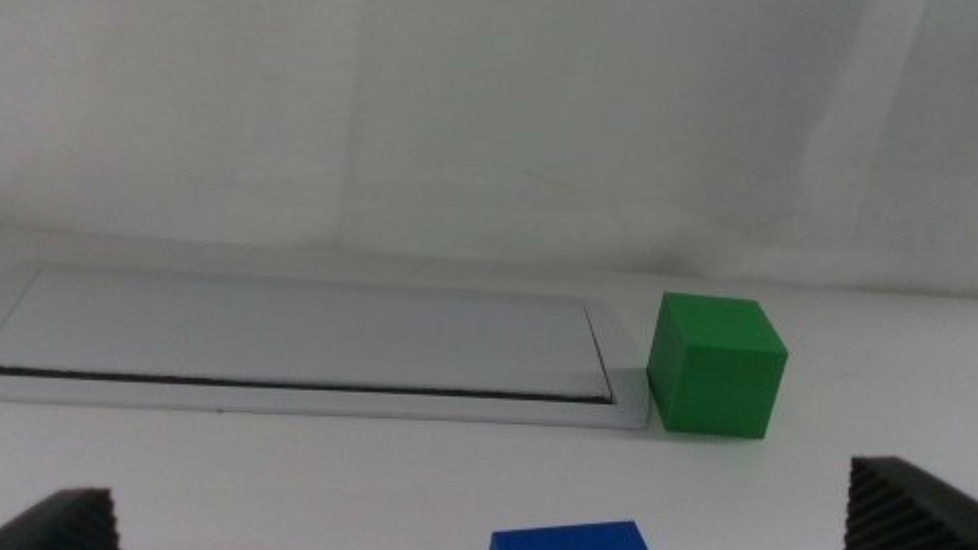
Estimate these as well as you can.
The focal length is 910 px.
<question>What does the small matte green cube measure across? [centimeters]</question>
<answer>6.5cm</answer>
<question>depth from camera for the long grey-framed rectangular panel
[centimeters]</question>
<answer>45.6cm</answer>
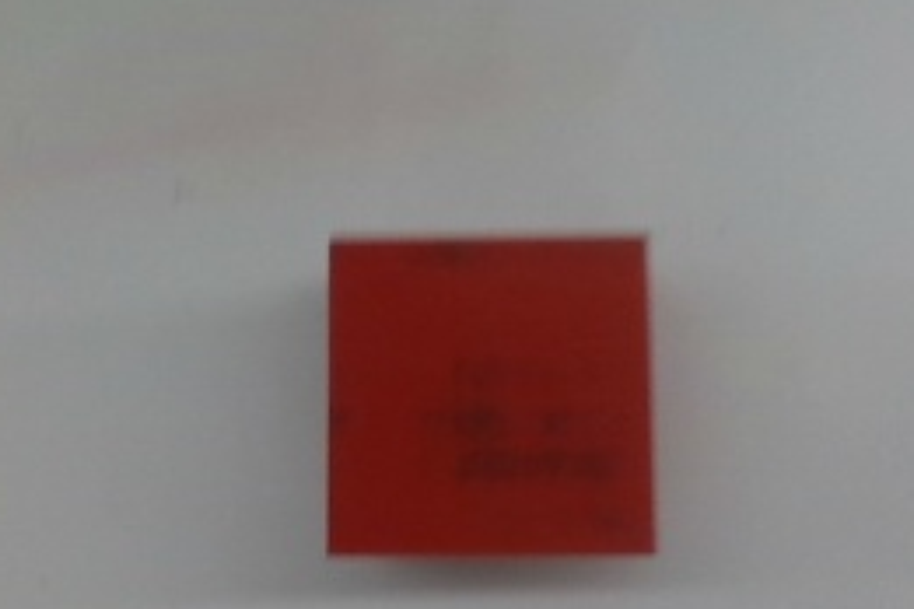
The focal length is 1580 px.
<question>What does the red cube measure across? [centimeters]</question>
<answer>5.3cm</answer>
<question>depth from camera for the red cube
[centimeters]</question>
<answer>25.8cm</answer>
